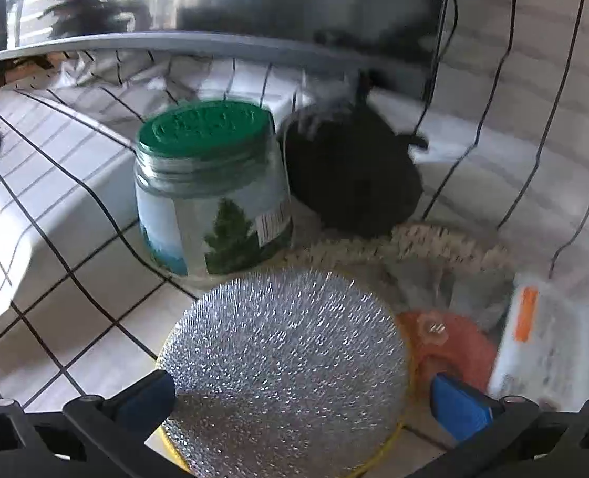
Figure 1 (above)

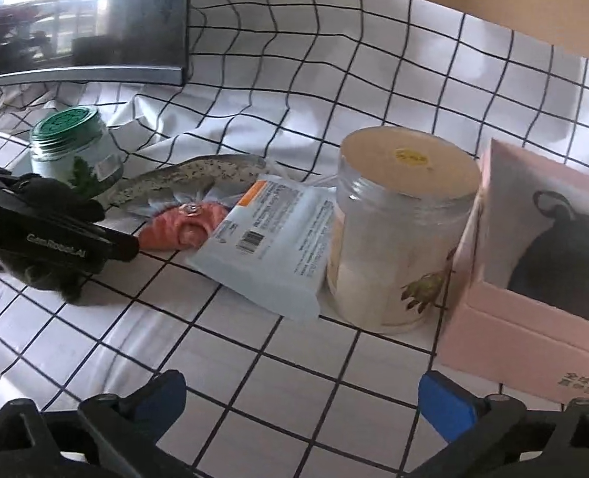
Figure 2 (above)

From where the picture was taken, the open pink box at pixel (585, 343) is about 15.2 cm away.
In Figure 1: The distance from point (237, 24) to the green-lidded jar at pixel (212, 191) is 13.8 cm.
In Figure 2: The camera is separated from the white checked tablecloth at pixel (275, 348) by 21.6 cm.
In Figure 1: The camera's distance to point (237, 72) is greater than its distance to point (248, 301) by 20.7 cm.
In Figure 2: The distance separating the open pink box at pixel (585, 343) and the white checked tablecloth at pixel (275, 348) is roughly 17.0 cm.
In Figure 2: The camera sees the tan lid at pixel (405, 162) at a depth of 18.2 cm.
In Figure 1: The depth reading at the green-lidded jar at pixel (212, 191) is 16.5 cm.
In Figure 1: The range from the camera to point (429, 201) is 24.6 cm.
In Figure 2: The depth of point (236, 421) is 18.0 cm.
